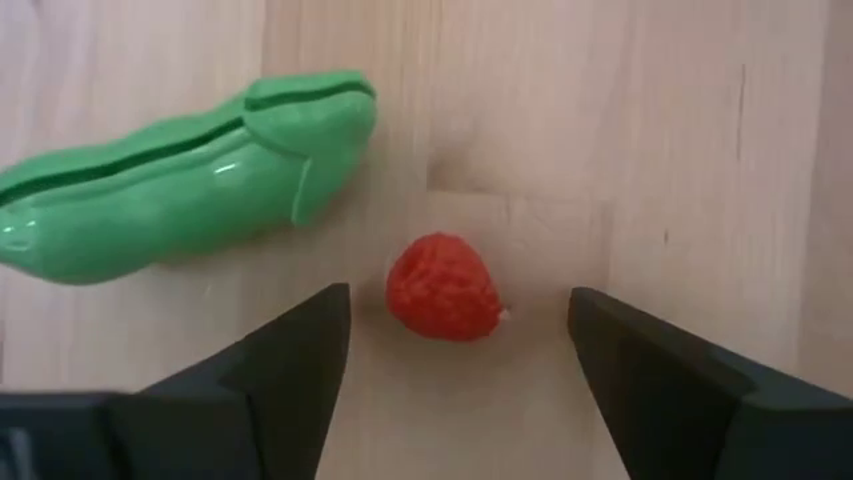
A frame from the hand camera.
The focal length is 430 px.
Q1. From the camera's view, does the red raspberry sit to the right or to the left of the green pea pod?
A1. right

Q2. in the photo, does the red raspberry have to go down or up to get to the green pea pod?
A2. up

